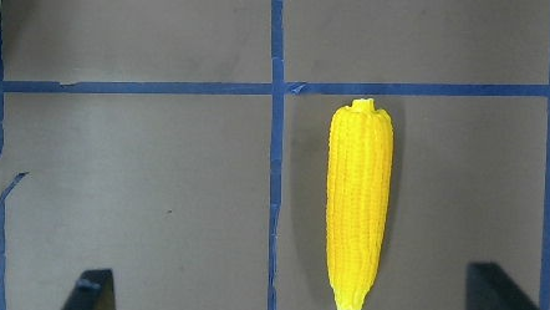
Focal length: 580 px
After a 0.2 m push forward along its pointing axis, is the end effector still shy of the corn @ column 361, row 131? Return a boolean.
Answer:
true
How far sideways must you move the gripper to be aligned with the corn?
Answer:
right 0.078 m
